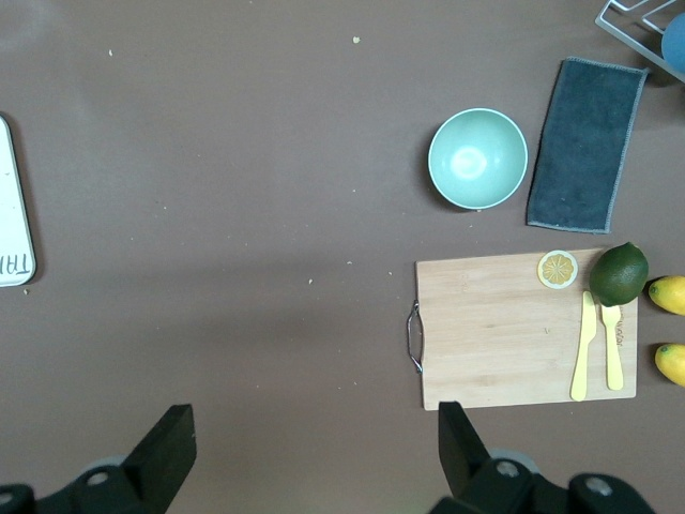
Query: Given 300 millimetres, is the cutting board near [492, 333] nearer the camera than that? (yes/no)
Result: no
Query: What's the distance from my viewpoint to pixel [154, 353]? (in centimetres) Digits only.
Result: 65.7
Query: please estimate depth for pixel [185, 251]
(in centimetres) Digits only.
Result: 63.3
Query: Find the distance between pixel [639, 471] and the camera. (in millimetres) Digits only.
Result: 661
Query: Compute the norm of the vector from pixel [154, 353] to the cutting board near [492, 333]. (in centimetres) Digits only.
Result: 53.0
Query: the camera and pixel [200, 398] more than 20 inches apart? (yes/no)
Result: yes
